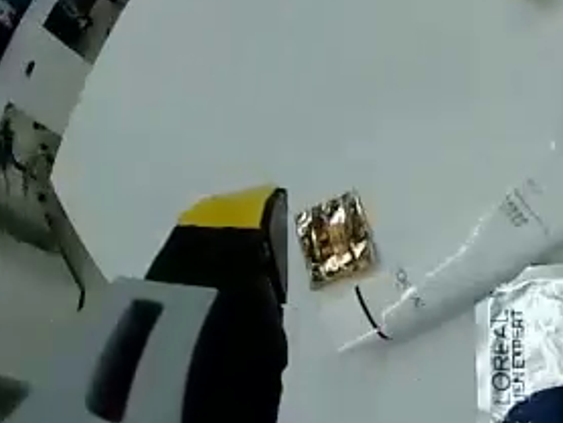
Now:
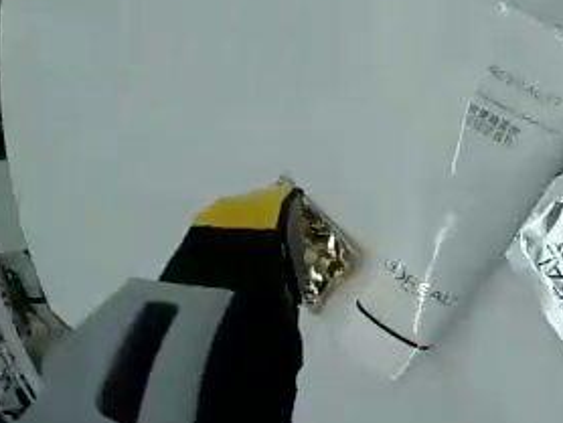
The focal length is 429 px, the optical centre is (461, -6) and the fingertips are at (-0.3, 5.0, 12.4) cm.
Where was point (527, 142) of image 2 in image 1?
[529, 233]
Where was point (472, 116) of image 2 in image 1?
[504, 202]
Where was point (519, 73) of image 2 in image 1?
[544, 189]
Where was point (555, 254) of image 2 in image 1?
[508, 318]
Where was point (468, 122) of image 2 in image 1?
[499, 206]
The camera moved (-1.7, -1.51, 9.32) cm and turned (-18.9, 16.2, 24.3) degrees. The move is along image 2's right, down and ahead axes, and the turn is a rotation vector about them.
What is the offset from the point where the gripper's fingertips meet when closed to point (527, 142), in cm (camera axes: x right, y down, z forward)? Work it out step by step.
Same point in image 1: (529, 233)
Lens distortion: too large to triangulate
Estimated depth ≈ 17.7 cm
Right of the camera ≈ 2.9 cm
Down from the camera ≈ 6.4 cm
Offset = (right, down, depth) − fingertips = (2.9, 6.4, 17.7) − (-0.3, 5.0, 12.4) = (3.2, 1.4, 5.3) cm
Between the fingers? no
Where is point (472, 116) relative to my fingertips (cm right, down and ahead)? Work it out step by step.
Same point in image 1: (504, 202)
Lens distortion: too large to triangulate
Estimated depth ≈ 18.6 cm
Right of the camera = (x − centre x) × depth ÷ focal length = (472 − 461) × 18.6 ÷ 429 = 0.5 cm
Down from the camera = (y − centre y) × depth ÷ focal length = (116 − (-6)) × 18.6 ÷ 429 = 5.3 cm
Offset = (right, down, depth) − fingertips = (0.5, 5.3, 18.6) − (-0.3, 5.0, 12.4) = (0.8, 0.3, 6.2) cm
Between the fingers? no
